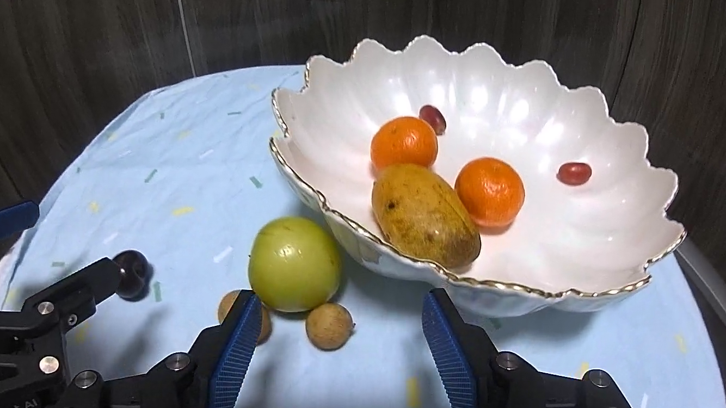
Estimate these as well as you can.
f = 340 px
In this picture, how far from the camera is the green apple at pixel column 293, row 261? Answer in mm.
150 mm
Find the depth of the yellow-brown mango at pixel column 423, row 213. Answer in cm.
16.5 cm
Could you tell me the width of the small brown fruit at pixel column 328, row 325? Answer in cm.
2.3 cm
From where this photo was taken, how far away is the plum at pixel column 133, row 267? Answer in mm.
169 mm
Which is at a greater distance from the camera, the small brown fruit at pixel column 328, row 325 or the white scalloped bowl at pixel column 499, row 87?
the white scalloped bowl
